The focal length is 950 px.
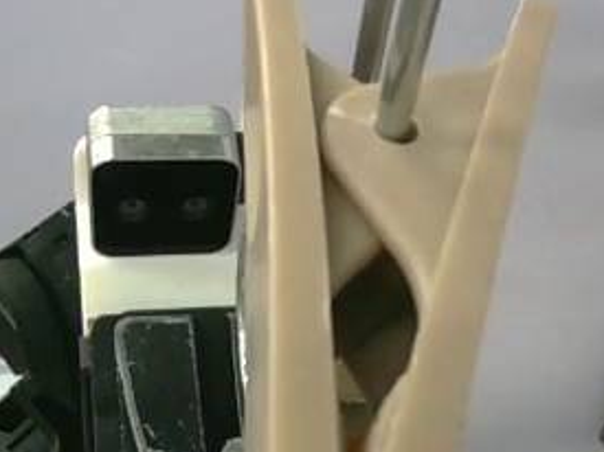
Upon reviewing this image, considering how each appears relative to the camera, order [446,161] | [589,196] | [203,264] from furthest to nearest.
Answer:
1. [589,196]
2. [203,264]
3. [446,161]

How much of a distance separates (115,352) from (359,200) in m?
0.20

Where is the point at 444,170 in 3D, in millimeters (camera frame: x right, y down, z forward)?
(13, -5, 88)

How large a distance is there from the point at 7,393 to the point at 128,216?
159mm

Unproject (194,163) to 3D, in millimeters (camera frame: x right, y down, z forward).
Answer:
(-30, -17, 270)

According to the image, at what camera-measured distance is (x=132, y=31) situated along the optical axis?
2.306 ft

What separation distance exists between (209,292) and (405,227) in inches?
8.37

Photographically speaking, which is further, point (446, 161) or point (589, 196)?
point (589, 196)

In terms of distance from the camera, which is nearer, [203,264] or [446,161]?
[446,161]

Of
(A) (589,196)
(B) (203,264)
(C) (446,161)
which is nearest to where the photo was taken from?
(C) (446,161)

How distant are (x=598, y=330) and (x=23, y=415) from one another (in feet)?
1.85

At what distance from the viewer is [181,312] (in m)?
0.28

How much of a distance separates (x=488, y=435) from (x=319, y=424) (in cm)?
81.1

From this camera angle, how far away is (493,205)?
83mm

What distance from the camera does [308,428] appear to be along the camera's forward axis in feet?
0.23

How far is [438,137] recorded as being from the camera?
9.1 centimetres

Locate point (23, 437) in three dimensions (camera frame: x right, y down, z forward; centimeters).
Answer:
(-11.4, 8.7, 38.2)

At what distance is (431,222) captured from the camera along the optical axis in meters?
0.08

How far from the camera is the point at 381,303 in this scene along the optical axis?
8.2 centimetres

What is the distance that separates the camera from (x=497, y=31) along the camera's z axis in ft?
2.35

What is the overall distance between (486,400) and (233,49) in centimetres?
37.3

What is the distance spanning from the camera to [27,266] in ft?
1.12
